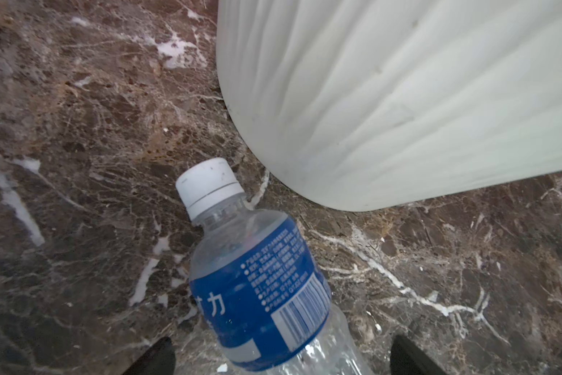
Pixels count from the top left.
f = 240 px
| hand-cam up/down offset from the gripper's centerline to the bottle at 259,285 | 1.7 cm up |
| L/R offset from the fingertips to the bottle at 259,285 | 0.8 cm to the left |
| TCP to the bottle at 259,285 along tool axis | 1.5 cm |
